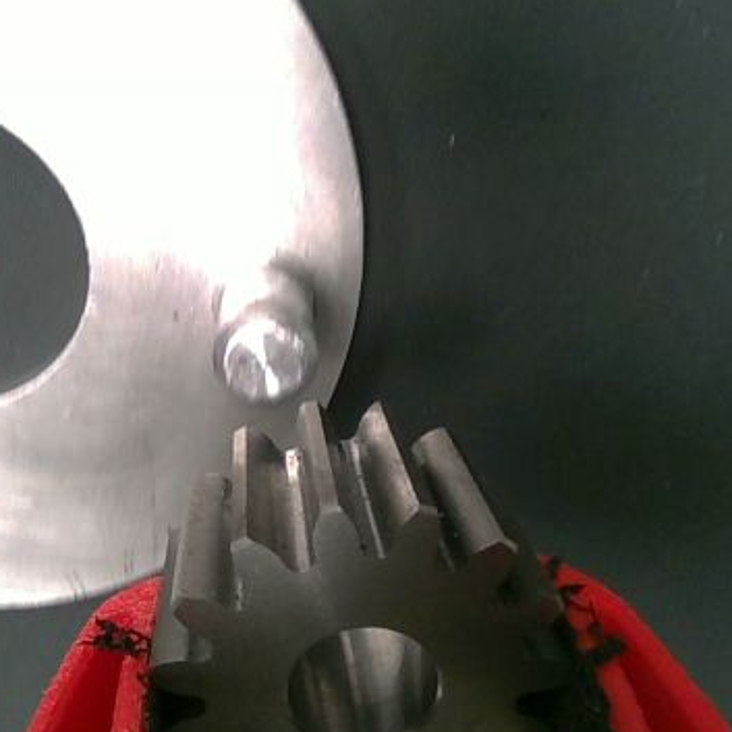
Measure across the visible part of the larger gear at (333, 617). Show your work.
Physical size ≈ 3.9 cm
Opposite edges: (165, 594), (559, 650)
Size in the image = √((559 − 165)² + (650 − 594)²) = 398 px
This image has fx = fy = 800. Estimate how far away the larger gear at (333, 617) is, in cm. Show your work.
Distance from the camera = focal length × physical size / size in the image = 800 × 3.9 / 398 = 7.8 cm
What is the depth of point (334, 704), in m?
0.084
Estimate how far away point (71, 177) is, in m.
0.122
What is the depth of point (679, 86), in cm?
12.4
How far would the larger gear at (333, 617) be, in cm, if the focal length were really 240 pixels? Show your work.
Distance from the camera = focal length × physical size / size in the image = 240 × 3.9 / 398 = 2.4 cm
